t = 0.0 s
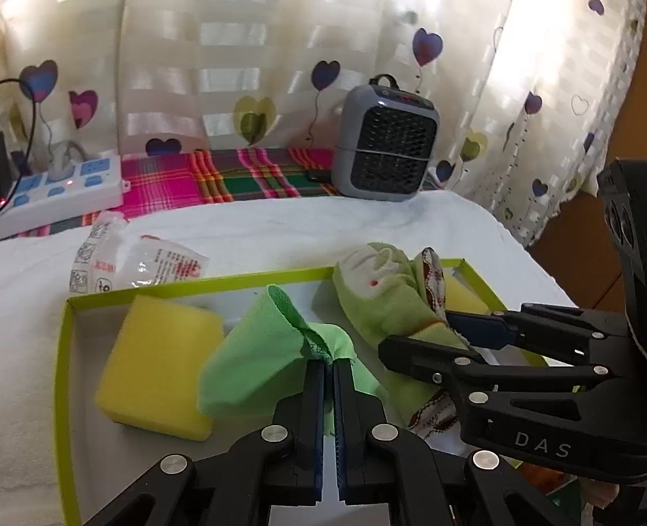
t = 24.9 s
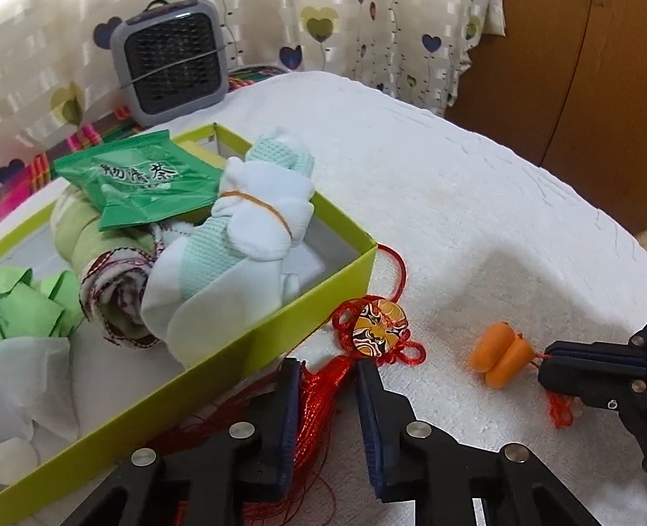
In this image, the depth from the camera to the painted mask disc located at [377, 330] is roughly 12.9 cm.
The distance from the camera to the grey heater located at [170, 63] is 25.9 cm.
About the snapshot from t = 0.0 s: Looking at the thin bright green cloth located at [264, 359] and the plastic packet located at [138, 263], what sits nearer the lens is the thin bright green cloth.
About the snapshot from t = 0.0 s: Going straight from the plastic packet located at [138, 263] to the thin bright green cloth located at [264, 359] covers 12.5 cm.
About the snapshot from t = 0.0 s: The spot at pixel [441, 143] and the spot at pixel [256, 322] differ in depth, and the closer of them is the spot at pixel [256, 322].
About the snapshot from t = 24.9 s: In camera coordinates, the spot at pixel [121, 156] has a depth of 13.1 cm.
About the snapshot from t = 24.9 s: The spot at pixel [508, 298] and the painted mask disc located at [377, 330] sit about 7.9 cm from each other.
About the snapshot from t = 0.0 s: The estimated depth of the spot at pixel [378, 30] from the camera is 34.5 cm.
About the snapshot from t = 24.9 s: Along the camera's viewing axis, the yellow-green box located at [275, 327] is 10.7 cm out.
